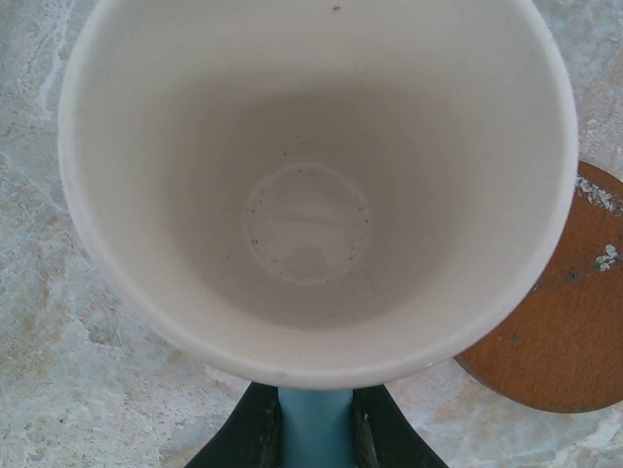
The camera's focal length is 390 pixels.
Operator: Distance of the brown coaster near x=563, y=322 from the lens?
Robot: It's roughly 0.161m from the lens.
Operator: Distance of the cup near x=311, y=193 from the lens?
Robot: It's roughly 0.161m from the lens.
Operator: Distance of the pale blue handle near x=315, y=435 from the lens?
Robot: It's roughly 0.075m from the lens.
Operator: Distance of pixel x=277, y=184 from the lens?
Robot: It's roughly 0.160m from the lens.
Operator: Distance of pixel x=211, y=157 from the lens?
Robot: It's roughly 0.110m from the lens.
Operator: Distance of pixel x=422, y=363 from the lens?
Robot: It's roughly 0.056m from the lens.
